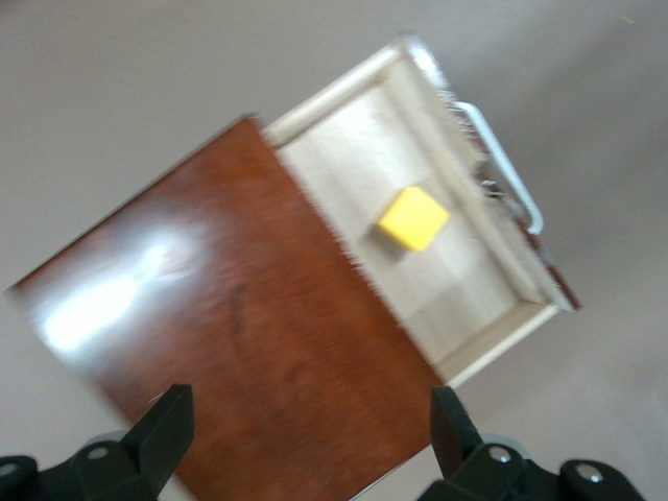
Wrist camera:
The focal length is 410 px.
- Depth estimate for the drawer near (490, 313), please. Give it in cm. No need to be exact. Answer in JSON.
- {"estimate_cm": 60}
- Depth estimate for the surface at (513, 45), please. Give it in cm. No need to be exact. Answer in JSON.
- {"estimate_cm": 56}
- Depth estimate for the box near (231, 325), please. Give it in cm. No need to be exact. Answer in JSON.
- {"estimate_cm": 36}
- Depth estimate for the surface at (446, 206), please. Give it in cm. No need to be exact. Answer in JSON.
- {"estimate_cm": 58}
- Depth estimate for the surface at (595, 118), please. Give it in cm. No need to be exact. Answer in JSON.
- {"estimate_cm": 58}
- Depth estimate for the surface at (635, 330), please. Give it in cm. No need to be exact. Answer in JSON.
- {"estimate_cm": 61}
